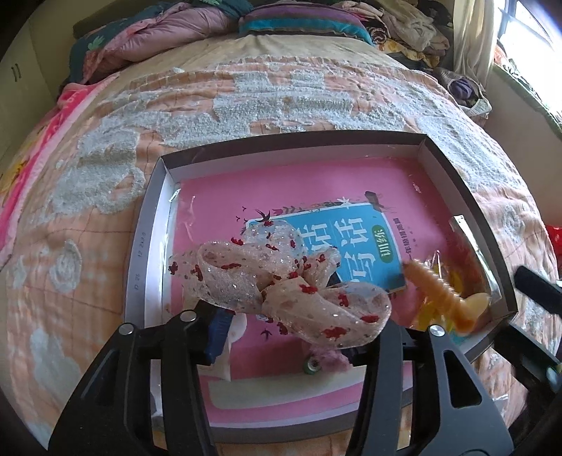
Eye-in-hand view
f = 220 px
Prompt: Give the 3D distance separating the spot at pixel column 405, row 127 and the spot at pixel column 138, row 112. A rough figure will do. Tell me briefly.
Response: approx 458 millimetres

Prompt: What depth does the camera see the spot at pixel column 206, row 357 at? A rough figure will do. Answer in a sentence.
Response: The spot at pixel column 206, row 357 sits about 62 millimetres away.

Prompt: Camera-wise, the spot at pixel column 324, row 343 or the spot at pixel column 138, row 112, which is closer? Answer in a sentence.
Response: That's the spot at pixel column 324, row 343.

